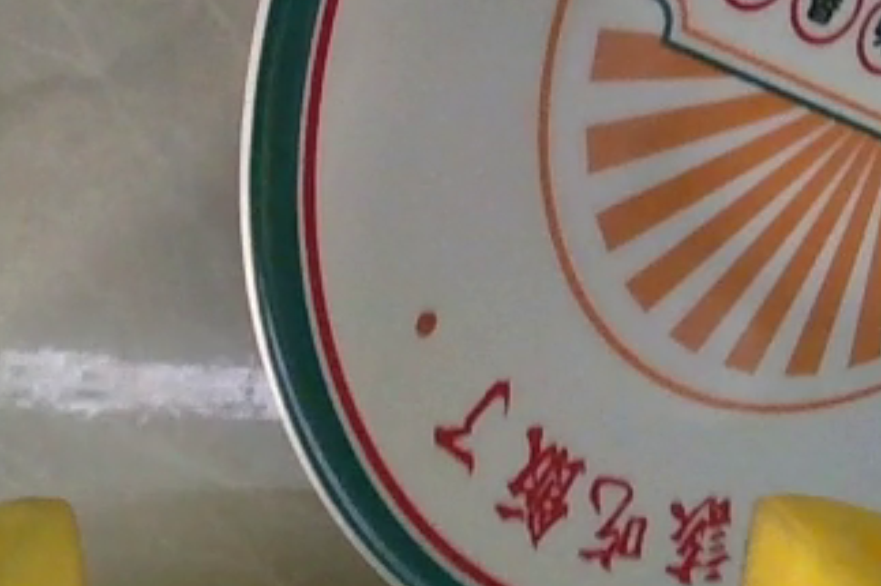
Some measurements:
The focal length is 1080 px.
Question: Which way, up or down in its own camera frame, should the end effector shift to point directly at the plate seen at [775, 80]?
Answer: Up.

Question: Is the plate seen at [775, 80] sitting left or right of the fingertips?
Answer: Right.

Question: The plate seen at [775, 80]: how far in front of the fingers, along the direction the hand points, in millimetres?
Answer: 63 millimeters.

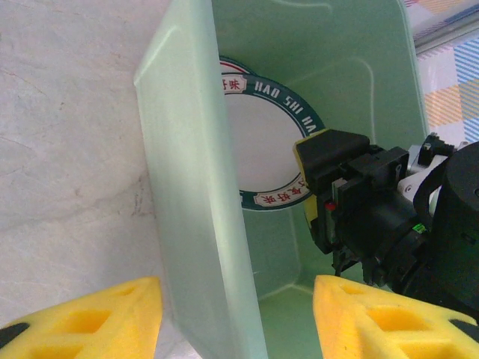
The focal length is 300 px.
Question: Is the round white teal-edged plate seen at [268, 157] sitting left or right of the fingertips?
Answer: Right.

Question: The round white teal-edged plate seen at [268, 157]: how far in front of the fingers, along the direction the hand points, in millimetres?
Answer: 227 millimeters.

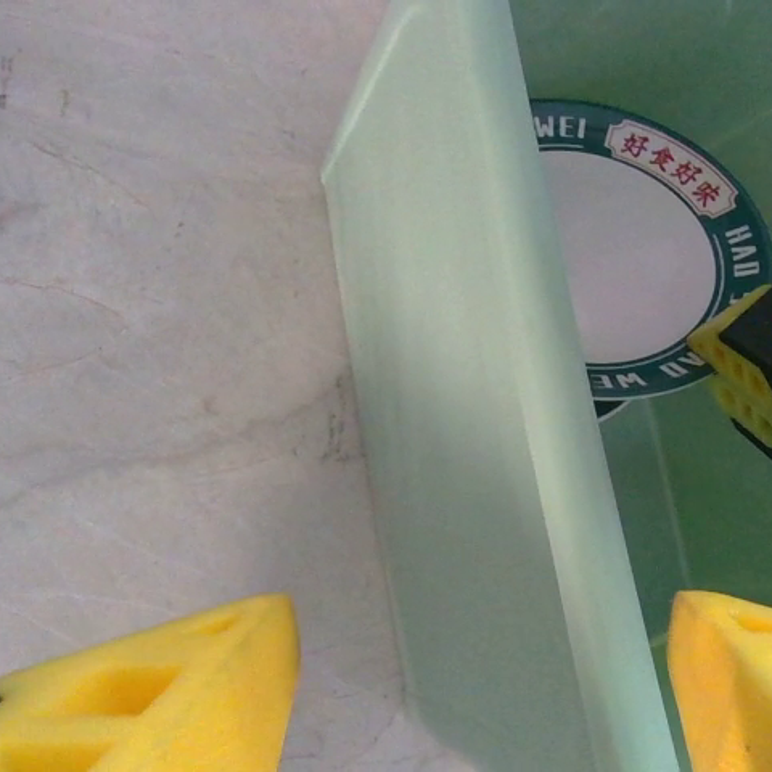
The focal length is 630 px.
Question: Is the bin seen at [531, 586] sitting left or right of the fingertips?
Answer: Right.

Question: The bin seen at [531, 586]: how far in front of the fingers, along the direction the hand points, in millimetres?
Answer: 56 millimeters.

